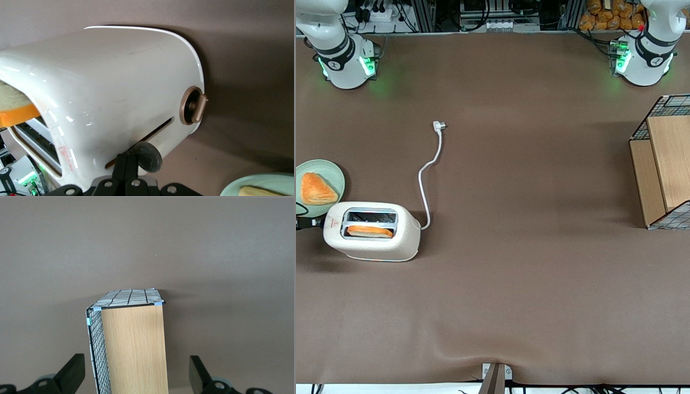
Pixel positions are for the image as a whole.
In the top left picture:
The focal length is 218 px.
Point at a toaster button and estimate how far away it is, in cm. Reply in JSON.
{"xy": [146, 157], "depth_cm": 15.1}
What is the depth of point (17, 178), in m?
1.009
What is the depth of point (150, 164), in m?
0.151
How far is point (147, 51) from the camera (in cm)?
19.5
